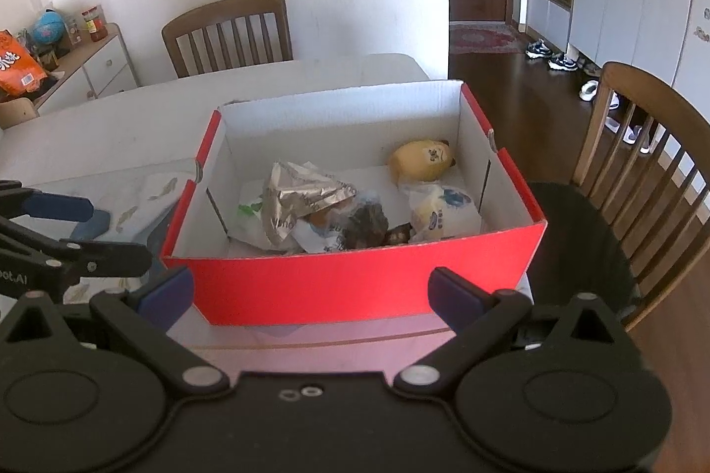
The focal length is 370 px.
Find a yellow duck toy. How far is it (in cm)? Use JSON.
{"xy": [423, 160], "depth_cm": 38.1}
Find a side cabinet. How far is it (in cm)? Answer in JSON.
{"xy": [88, 73], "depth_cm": 107.7}
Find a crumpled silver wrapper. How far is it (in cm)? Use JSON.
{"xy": [301, 202], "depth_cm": 32.7}
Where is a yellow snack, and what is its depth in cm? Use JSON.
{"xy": [445, 212], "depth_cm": 30.2}
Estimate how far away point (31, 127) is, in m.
0.780
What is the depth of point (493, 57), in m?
2.266
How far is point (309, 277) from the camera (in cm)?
25.3
